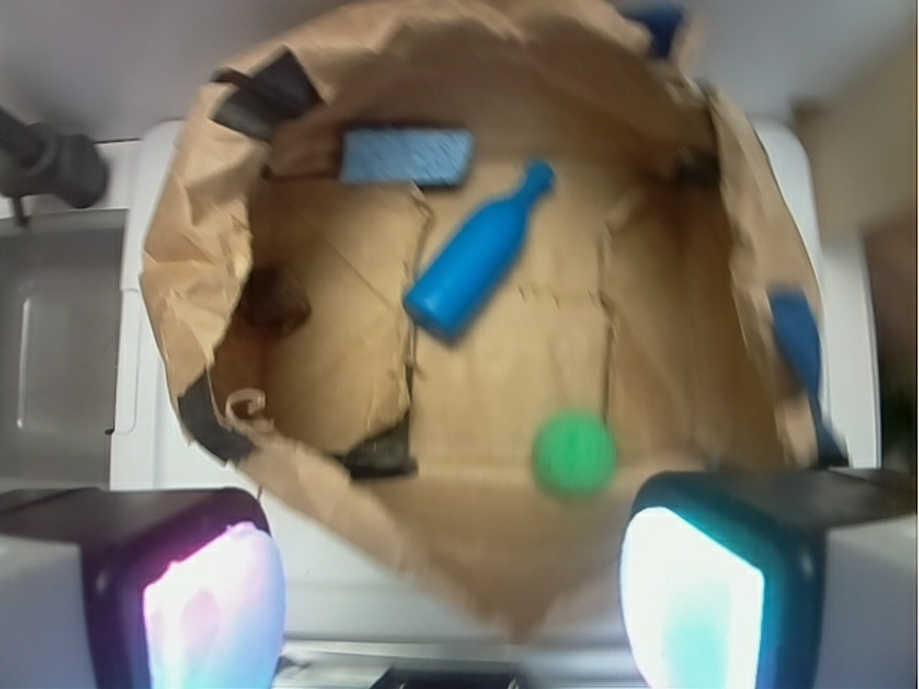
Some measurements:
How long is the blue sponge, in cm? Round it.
7 centimeters
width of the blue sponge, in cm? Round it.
3 centimeters
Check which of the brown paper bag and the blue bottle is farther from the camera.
The blue bottle
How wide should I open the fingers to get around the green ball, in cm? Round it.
4 centimeters
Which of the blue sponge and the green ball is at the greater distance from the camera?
The blue sponge
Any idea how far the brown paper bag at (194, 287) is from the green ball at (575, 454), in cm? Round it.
18 centimeters
